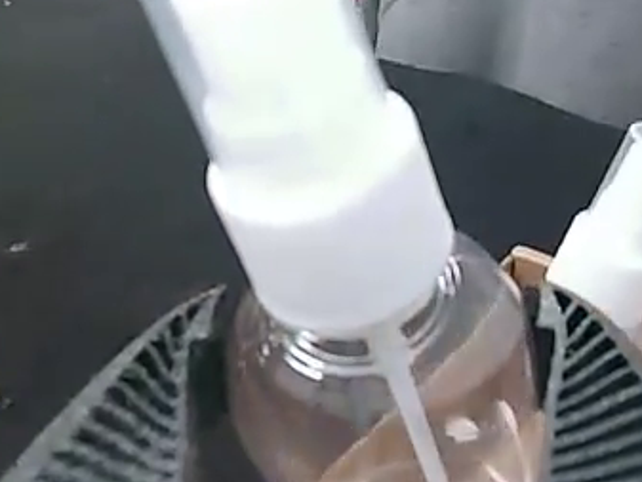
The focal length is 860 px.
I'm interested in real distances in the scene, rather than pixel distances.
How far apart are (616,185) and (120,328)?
21.8 centimetres

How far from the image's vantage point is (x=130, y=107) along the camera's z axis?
0.469 meters

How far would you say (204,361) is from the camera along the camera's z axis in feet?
0.383

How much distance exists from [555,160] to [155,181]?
0.194 m

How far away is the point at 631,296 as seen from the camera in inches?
7.62

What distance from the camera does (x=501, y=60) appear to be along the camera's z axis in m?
0.572

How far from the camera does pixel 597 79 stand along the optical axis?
0.536 meters

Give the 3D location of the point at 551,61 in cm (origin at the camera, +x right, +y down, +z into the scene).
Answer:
(15.0, -11.6, 54.5)

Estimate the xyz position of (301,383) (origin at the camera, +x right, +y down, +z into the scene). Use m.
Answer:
(-0.002, 0.018, 0.113)

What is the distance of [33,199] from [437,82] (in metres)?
0.218

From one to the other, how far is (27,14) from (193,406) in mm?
506

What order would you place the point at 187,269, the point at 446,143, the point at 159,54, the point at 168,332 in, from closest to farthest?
the point at 168,332, the point at 187,269, the point at 446,143, the point at 159,54

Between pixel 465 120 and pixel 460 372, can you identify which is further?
pixel 465 120

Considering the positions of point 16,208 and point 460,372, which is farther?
point 16,208

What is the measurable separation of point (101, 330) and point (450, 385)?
0.256m

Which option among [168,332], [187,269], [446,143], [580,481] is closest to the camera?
[580,481]

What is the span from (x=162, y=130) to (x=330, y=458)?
354 mm

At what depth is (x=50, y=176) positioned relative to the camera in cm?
42.5

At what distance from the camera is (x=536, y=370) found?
117 mm

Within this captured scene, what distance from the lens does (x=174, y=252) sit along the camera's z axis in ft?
1.239

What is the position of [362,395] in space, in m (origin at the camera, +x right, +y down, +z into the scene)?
(0.005, 0.019, 0.110)

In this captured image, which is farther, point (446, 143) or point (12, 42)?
point (12, 42)

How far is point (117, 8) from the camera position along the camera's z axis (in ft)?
1.831
